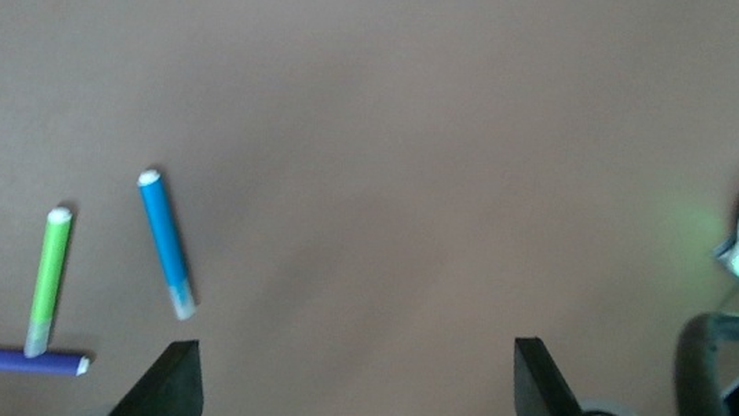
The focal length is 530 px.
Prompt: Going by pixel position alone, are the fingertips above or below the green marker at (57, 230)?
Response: below

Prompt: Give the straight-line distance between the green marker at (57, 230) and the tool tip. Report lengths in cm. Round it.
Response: 33cm

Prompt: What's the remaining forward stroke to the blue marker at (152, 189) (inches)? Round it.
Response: 9in

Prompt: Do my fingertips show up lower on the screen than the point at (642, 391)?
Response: no

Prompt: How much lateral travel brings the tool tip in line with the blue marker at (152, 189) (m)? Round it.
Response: 0.17m left

